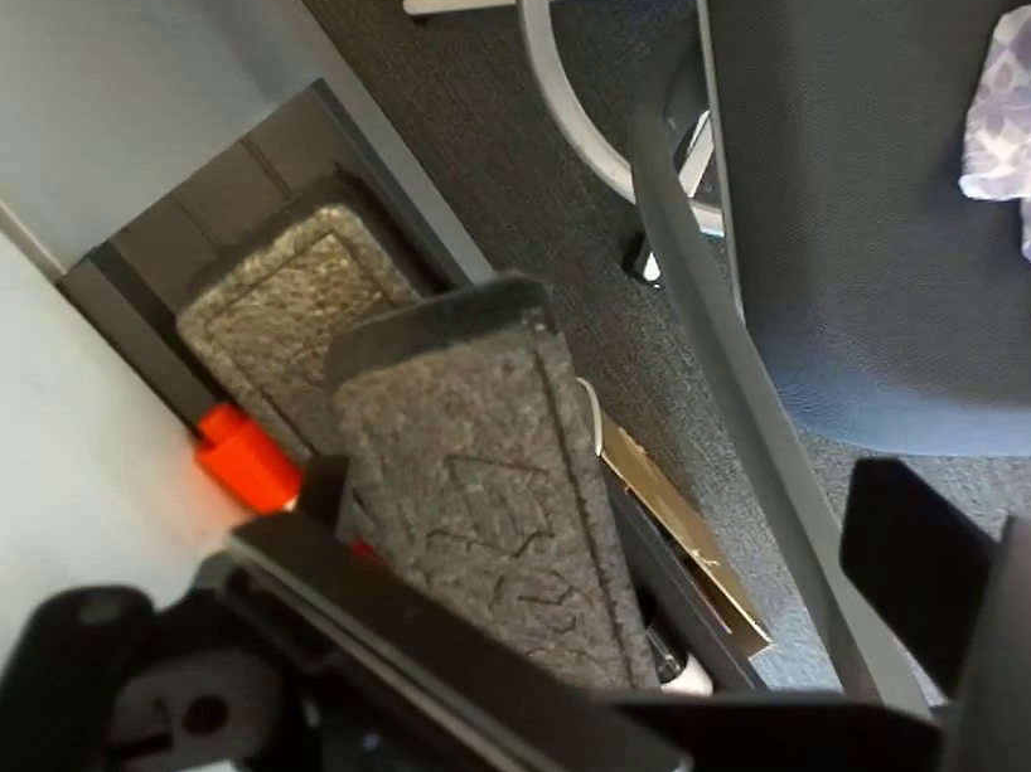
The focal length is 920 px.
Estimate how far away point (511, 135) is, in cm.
106.2
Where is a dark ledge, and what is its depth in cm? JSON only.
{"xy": [221, 204], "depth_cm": 22.0}
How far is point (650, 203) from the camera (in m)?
0.37
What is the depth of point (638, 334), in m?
1.17
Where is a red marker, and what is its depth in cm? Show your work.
Pixel: (247, 457)
Edges: (222, 488), (271, 436)
Apparent span = sqrt((271 - 222)**2 + (488 - 436)**2) = 71 px
Physical span ~ 1.8 cm
Depth = focal length * physical span / apparent span = 920 * 1.8 / 71 = 23.3 cm
